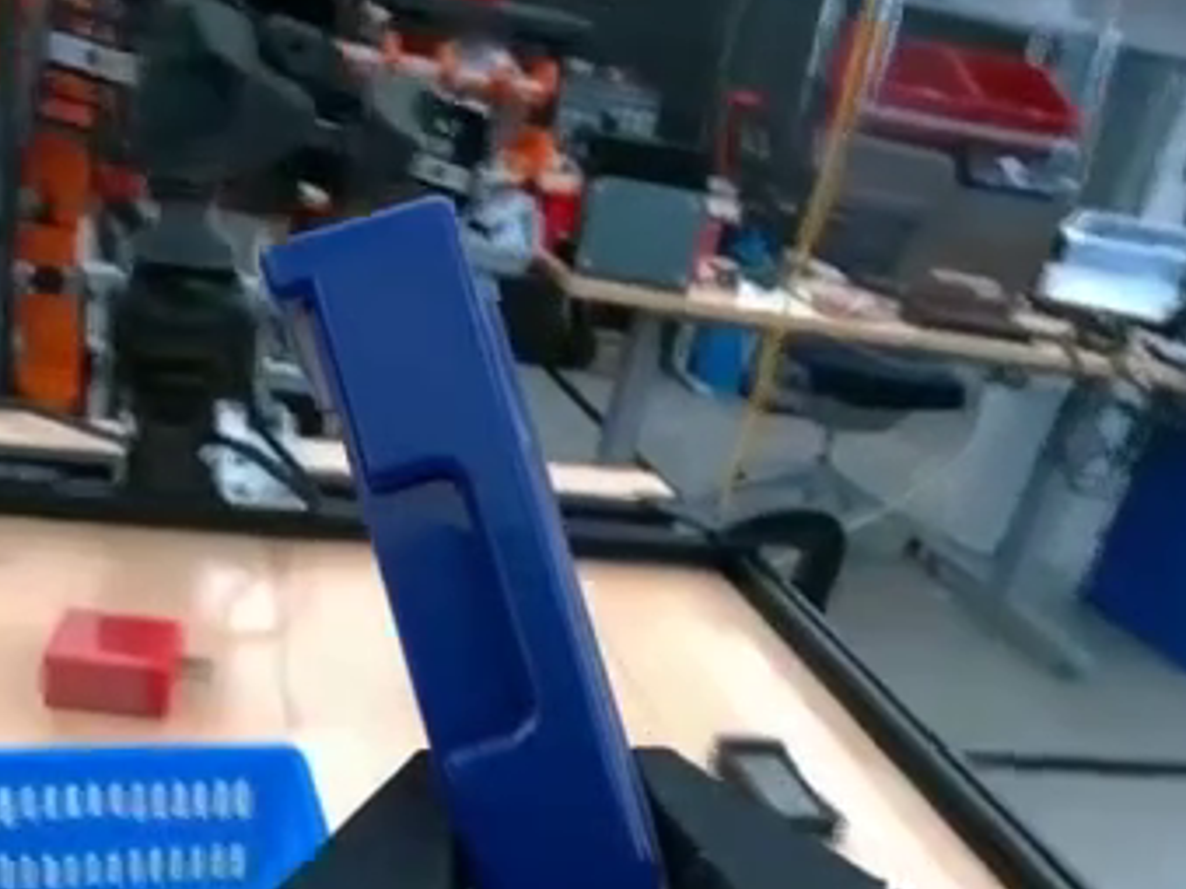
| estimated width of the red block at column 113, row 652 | 5.5cm |
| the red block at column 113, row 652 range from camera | 47.7cm |
